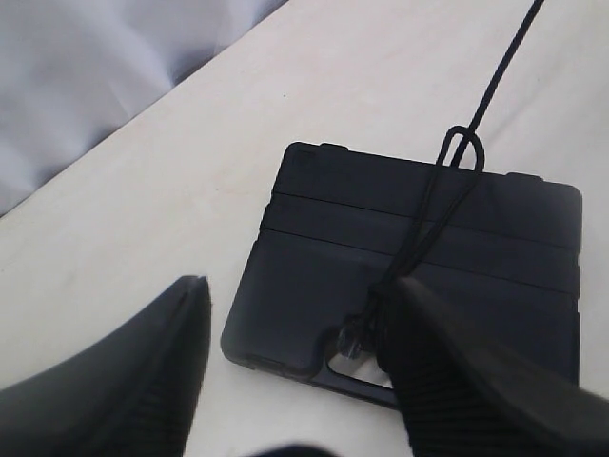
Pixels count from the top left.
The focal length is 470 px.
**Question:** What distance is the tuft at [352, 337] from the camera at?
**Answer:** 357 mm

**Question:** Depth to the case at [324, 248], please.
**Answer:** 409 mm

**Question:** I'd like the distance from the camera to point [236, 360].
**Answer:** 382 mm

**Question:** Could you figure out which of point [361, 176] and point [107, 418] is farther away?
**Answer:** point [361, 176]

